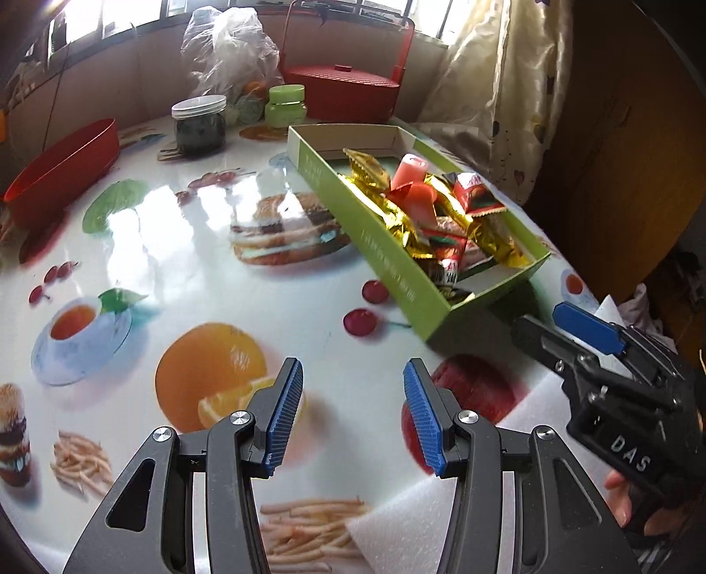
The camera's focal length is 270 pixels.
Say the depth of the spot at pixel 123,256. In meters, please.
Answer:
The depth is 0.153 meters.
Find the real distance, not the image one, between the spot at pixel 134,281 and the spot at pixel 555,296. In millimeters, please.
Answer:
Estimated: 362 millimeters.
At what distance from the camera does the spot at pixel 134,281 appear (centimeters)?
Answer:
Roughly 14.4 centimeters.
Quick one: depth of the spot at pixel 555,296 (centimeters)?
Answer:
The spot at pixel 555,296 sits about 21.5 centimeters away.
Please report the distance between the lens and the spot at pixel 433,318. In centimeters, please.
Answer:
Estimated at 14.3 centimeters.
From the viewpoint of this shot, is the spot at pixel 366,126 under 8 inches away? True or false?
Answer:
False.
